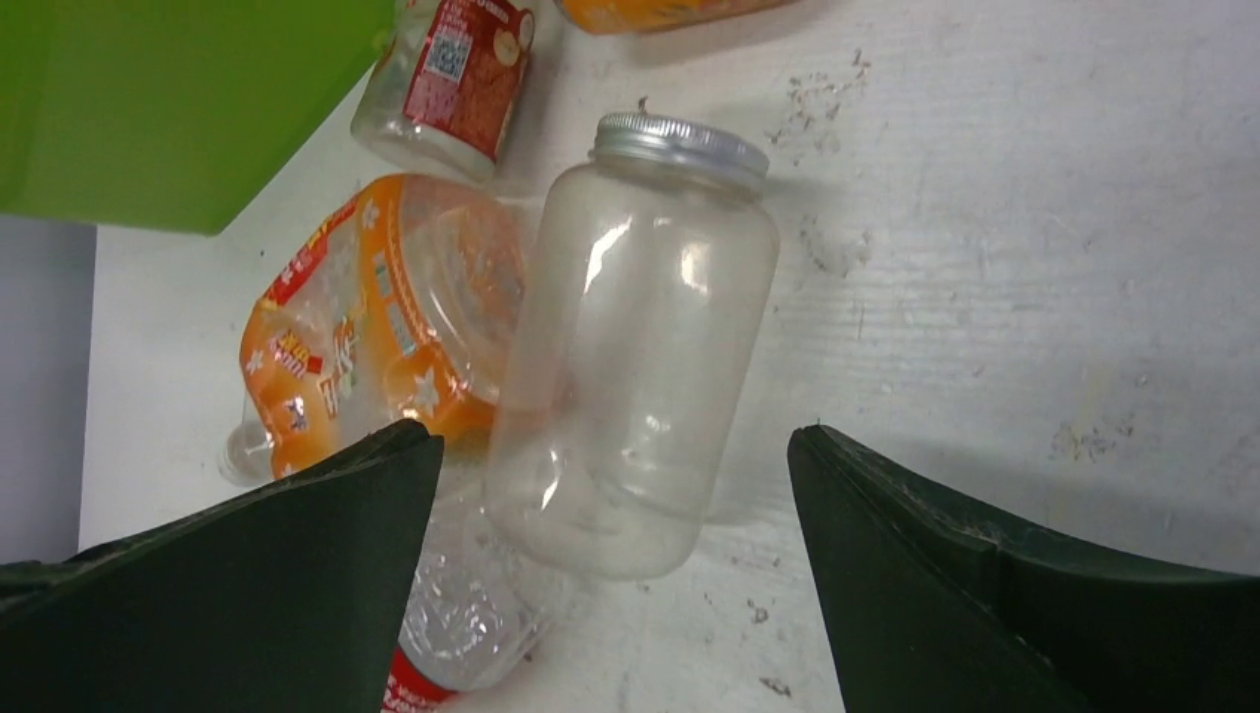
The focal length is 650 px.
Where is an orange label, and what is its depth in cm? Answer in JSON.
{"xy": [470, 67], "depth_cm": 23.3}
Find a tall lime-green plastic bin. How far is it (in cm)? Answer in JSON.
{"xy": [168, 95], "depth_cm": 30.2}
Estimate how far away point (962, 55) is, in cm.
18.7
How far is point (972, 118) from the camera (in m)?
0.185
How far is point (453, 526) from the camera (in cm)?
23.8
